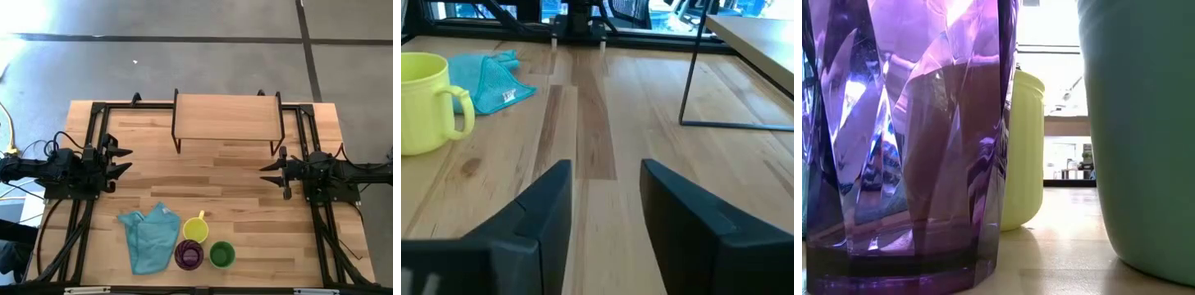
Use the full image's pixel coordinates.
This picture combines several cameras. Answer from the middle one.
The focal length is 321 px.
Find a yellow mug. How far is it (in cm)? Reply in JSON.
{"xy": [410, 101], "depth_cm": 30.5}
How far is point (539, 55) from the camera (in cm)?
66.0
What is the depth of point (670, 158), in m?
0.383
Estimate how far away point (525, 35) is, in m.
0.738
